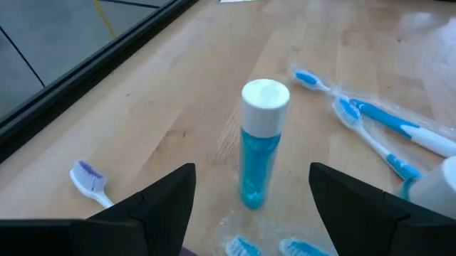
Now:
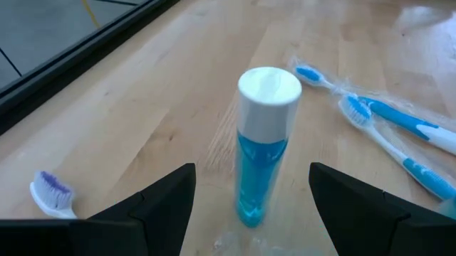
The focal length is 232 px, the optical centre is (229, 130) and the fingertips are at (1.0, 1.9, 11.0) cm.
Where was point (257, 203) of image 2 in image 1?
[256, 187]
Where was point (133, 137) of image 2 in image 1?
[152, 134]
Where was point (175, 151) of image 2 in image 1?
[188, 146]
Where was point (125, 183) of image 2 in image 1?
[147, 171]
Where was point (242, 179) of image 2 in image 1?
[245, 169]
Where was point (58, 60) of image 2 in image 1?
[84, 66]
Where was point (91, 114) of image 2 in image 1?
[115, 113]
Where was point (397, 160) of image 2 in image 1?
[382, 155]
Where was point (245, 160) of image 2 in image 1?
[247, 153]
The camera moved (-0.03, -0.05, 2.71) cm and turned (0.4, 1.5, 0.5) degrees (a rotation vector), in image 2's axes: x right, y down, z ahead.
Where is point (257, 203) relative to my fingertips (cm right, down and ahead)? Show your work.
Match in image 1: (256, 187)
Lens distortion: small
Without the rotation = (256, 187) rotated by (-0.4, -1.5, -0.5) degrees = (250, 188)
Shift in y = 188 - 203 = -15 px
Pixels from centre = 188 - 130 = 58 px
Depth = (focal length * move down - pixels from centre * move ahead) / shift = (232 * (-0.05) - 58 * 2.71) / (-15) = (-11.6 - 157.18) / (-15) = -168.78 / (-15) = 11.3 cm
Right of the camera = (x - centre x) * depth / focal length = (257 - 229) * 11.3 / 232 = 1.4 cm
Down from the camera = (y - centre y) * depth / focal length = (203 - 130) * 11.3 / 232 = 3.6 cm
From the fingertips = (right, down, depth) - fingertips = (1.4, 3.6, 11.3) - (1.0, 1.9, 11.0) = (0.4, 1.7, 0.3) cm
If I closed now, would that point be between the fingertips? maybe
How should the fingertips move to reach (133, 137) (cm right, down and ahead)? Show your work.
Match in image 1: (152, 134)
Lens distortion: small
Without the rotation = (152, 134) rotated by (-0.4, -1.5, -0.5) degrees = (145, 136)
Shift in x = 145 - 133 = 12 px
Pixels from centre = 145 - 229 = -84 px
Depth = (focal length * move right - pixels from centre * move ahead) / shift = (232 * (-0.03) - (-84) * 2.71) / 12 = (-6.96 - (-227.64)) / 12 = 220.68 / 12 = 18.4 cm
Right of the camera = (x - centre x) * depth / focal length = (133 - 229) * 18.4 / 232 = -7.6 cm
Down from the camera = (y - centre y) * depth / focal length = (137 - 130) * 18.4 / 232 = 0.6 cm
From the fingertips = (right, down, depth) - fingertips = (-7.6, 0.6, 18.4) - (1.0, 1.9, 11.0) = (-8.6, -1.3, 7.4) cm
If I closed now, would that point be between the fingertips? no
